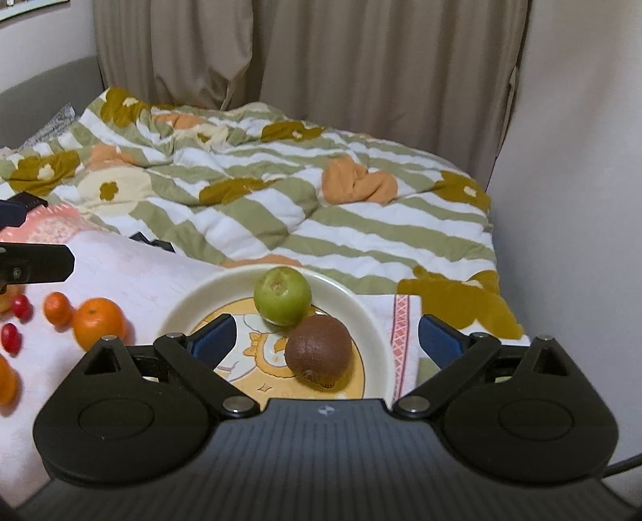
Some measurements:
The green apple seen at (283, 295) is how far from the camera (inches)?
=> approx. 9.7 inches
What is the distance between the camera and the cream plate seen at (183, 306) (inches)?
=> approx. 9.6 inches
depth from camera for the pink floral cloth seen at (133, 273)
(Unit: inches)
=> approx. 11.7 inches
I want to know how far the striped flowered quilt seen at (280, 200) is from the camera. (Unit: inches)
=> approx. 26.8 inches
Tell me how far into the scene the kiwi seen at (318, 348) sits, measured from the camera. (Unit: inches)
=> approx. 8.6 inches
